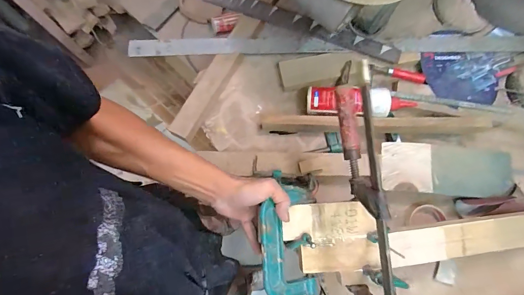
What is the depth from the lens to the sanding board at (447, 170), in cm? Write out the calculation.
Edges: (381, 167), (513, 174)
Physical size parallel to the image plane ≈ 28.5 cm
Apparent size = √((513 − 381)² + (174 − 167)²) = 132 px
Focal length ≈ 310 px
Depth = focal length × physical size ÷ apparent size = 310 × 28.5 ÷ 132 = 66.9 cm
